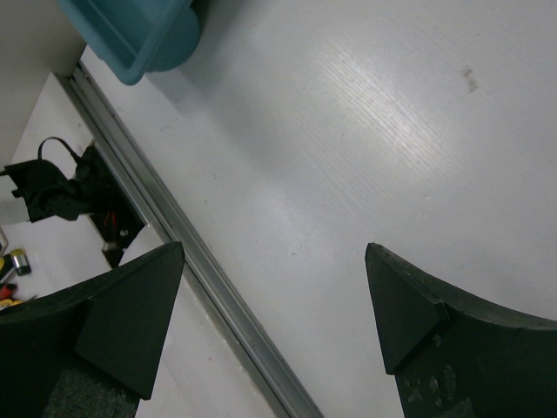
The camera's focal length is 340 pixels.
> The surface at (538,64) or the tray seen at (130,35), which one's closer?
The surface at (538,64) is closer to the camera.
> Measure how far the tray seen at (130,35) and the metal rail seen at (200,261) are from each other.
Roughly 37.0 cm in a straight line.
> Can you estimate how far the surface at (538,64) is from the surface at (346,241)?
Around 25.3 cm, point to point.
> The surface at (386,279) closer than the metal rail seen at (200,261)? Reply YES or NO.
YES
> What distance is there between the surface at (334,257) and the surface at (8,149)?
It comes to 77.8 cm.
